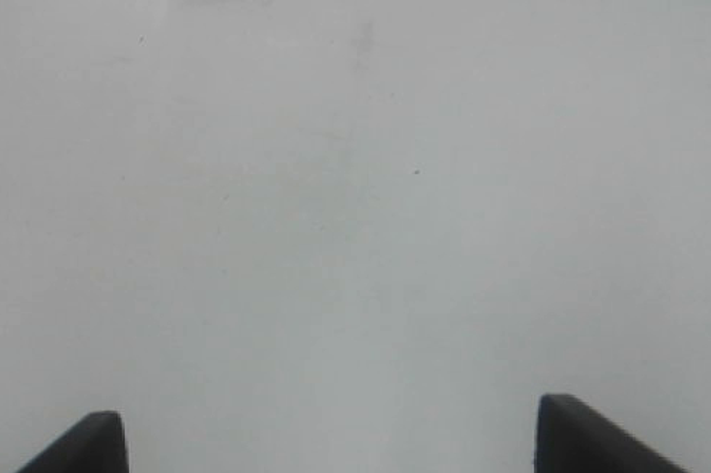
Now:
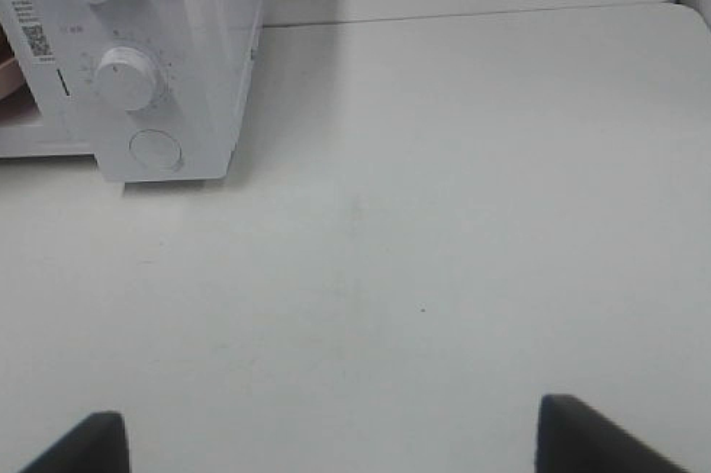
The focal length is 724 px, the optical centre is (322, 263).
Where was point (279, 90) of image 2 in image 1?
out of view
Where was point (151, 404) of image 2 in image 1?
[115, 220]
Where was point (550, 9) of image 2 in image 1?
out of view
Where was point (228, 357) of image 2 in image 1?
[203, 183]
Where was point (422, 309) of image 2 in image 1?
[420, 166]
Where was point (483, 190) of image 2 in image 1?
[512, 39]
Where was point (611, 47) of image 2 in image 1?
out of view
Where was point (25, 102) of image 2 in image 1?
out of view
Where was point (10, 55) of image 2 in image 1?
out of view
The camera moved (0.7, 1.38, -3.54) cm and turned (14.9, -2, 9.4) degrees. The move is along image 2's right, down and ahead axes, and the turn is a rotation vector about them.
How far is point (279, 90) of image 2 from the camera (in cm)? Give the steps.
In image 1: out of view, so can't triangulate
Depth ~ 61.1 cm
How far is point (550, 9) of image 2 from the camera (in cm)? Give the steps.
In image 1: out of view, so can't triangulate
Depth ~ 66.7 cm
